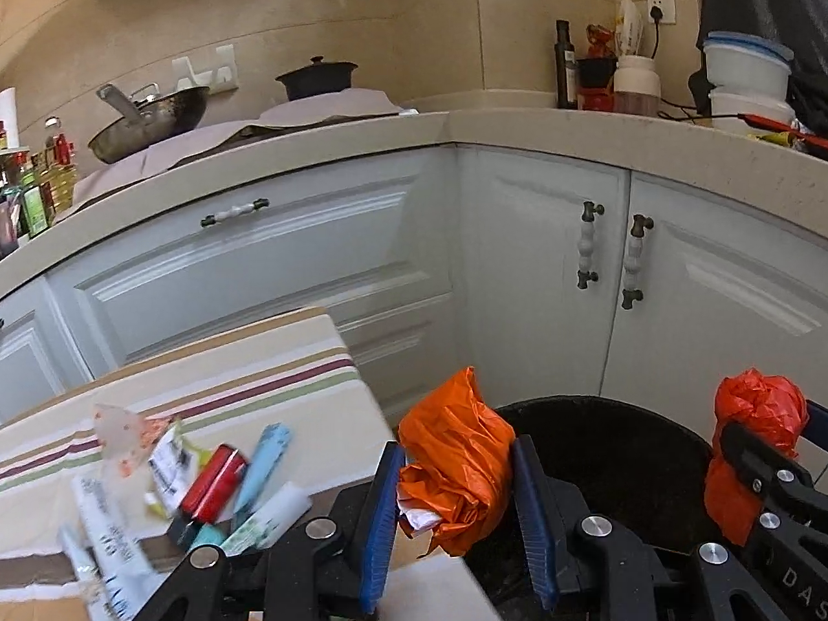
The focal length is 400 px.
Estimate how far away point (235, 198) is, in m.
0.530
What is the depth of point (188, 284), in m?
0.556
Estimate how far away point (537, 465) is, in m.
0.100
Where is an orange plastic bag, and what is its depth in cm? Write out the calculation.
Position in the image: (457, 440)
Endpoints: (406, 499), (512, 429)
Size in pixels = √((512 - 406)² + (499 - 429)²) = 127 px
Actual size ≈ 3.6 cm
Depth = focal length × actual size / size in pixels = 400 × 3.6 / 127 = 11.3 cm
